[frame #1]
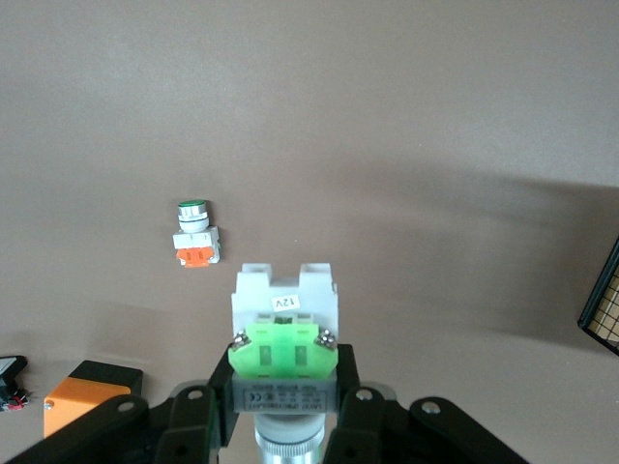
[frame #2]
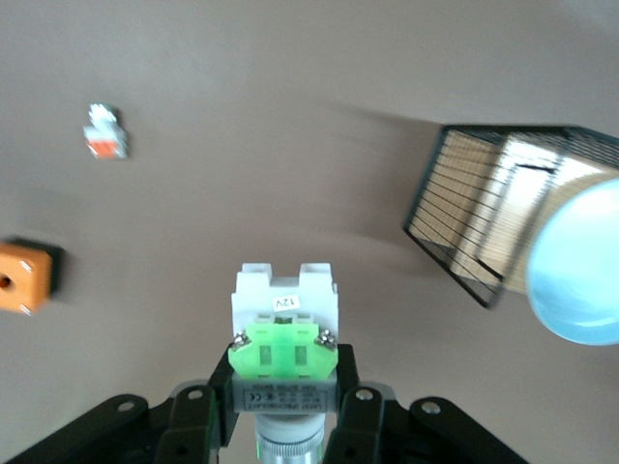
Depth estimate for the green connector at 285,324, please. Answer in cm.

approx. 13.0 cm

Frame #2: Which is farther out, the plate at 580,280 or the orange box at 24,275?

the orange box

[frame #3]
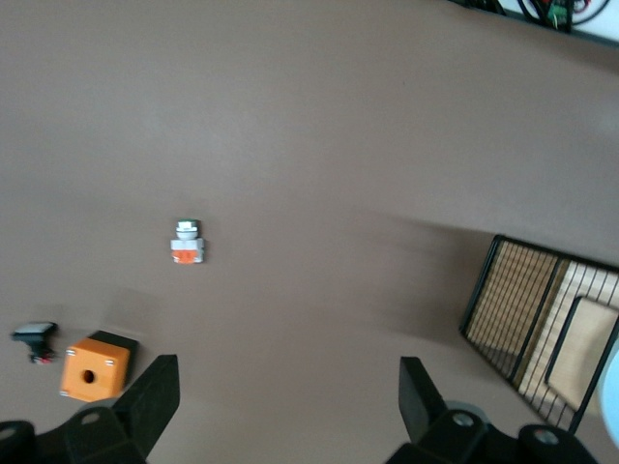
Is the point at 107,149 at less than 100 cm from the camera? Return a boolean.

true

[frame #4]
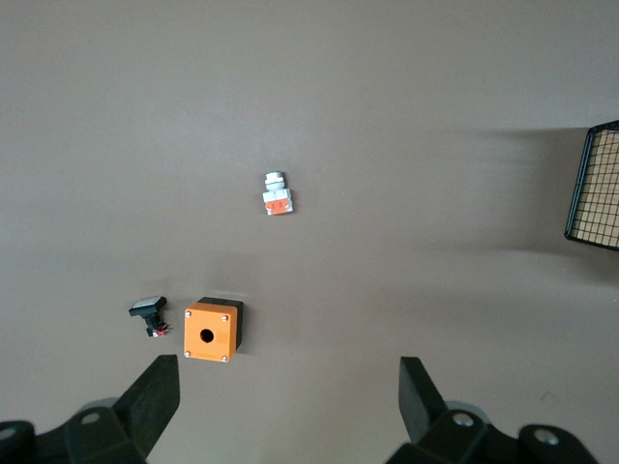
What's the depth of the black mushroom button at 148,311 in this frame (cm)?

approx. 60.4 cm

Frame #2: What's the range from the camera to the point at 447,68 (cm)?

approx. 48.8 cm

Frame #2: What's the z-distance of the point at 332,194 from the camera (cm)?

approx. 53.1 cm

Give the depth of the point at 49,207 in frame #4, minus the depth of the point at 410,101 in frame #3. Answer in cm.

11.0 cm

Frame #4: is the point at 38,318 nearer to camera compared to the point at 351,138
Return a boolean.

false

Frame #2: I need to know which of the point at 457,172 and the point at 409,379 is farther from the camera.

the point at 409,379

